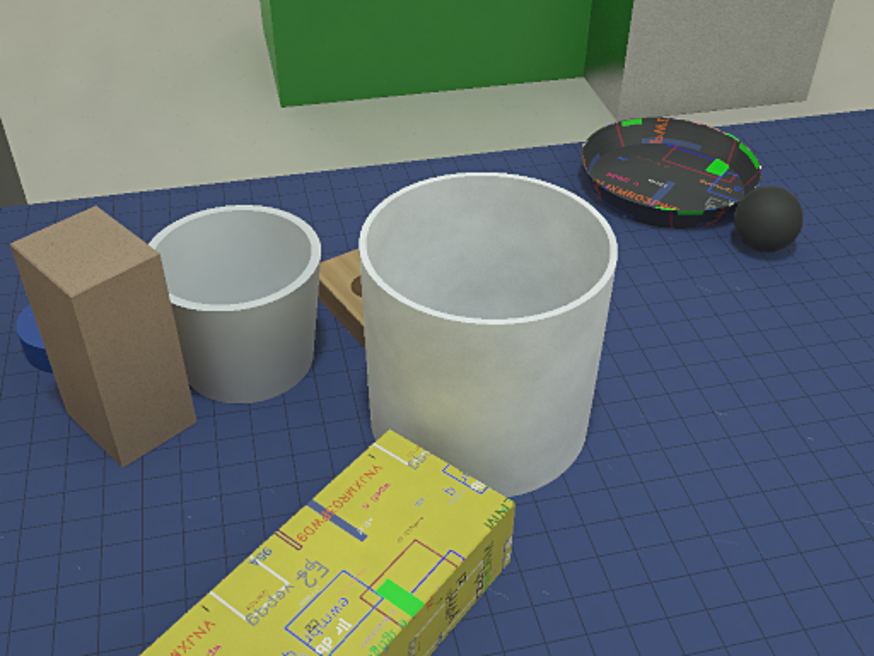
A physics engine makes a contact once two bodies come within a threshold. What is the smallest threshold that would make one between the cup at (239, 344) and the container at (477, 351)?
3.3 cm

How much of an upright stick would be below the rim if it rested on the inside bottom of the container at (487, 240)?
11.4 cm

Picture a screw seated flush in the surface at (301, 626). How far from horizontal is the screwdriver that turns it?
90 deg

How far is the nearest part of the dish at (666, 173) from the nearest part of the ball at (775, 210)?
0.5 cm

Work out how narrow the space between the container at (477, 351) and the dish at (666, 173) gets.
15.0 cm

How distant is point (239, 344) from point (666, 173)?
36.5 cm

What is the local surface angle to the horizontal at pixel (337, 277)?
0 deg

